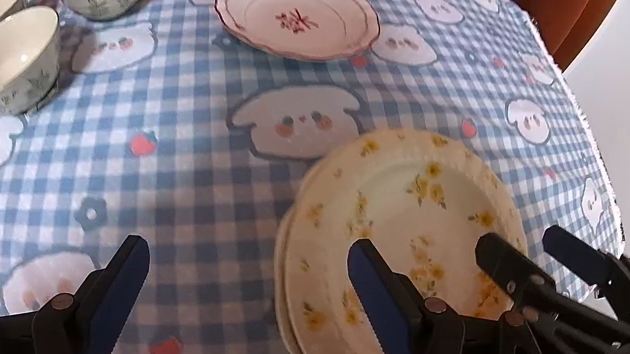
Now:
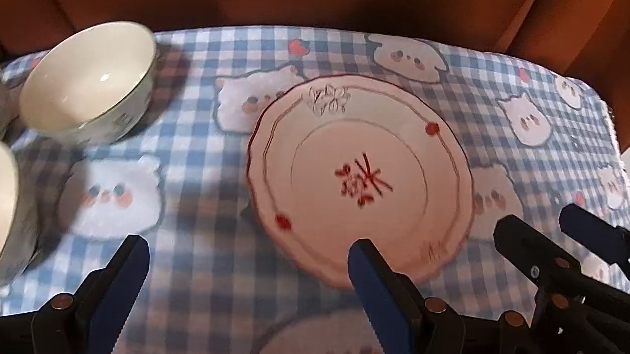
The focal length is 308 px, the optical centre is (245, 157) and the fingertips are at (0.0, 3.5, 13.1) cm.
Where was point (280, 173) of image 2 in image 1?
[237, 13]
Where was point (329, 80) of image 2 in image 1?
out of view
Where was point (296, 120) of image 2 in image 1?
out of view
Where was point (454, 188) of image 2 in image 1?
[363, 19]
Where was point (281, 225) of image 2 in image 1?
[239, 29]
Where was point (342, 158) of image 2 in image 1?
[280, 10]
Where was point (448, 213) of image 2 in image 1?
[359, 30]
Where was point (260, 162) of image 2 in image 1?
[223, 3]
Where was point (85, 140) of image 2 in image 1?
[102, 2]
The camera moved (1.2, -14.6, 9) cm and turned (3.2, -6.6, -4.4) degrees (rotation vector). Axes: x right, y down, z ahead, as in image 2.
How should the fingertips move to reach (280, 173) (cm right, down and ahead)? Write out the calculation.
Same point in image 1: (237, 13)
Lens distortion: too large to triangulate
Depth by eye ≈ 21.7 cm
Right of the camera = (x - centre x) · depth / focal length = (280 - 245) · 21.7 / 308 = 2.5 cm
Down from the camera = (y - centre y) · depth / focal length = (173 - 157) · 21.7 / 308 = 1.1 cm
From the fingertips = (right, down, depth) - fingertips = (2.5, 1.1, 21.7) - (0.0, 3.5, 13.1) = (2.5, -2.4, 8.6) cm
Is that point where the fingertips would close? no
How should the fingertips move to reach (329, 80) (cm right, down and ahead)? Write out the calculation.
Same point in image 1: out of view, so can't triangulate
Depth by eye ≈ 24.5 cm
Right of the camera ≈ 7.0 cm
Down from the camera ≈ -6.5 cm
From the fingertips = (right, down, depth) - fingertips = (7.0, -6.5, 24.5) - (0.0, 3.5, 13.1) = (7.0, -10.0, 11.4) cm
Is that point where the fingertips would close? no
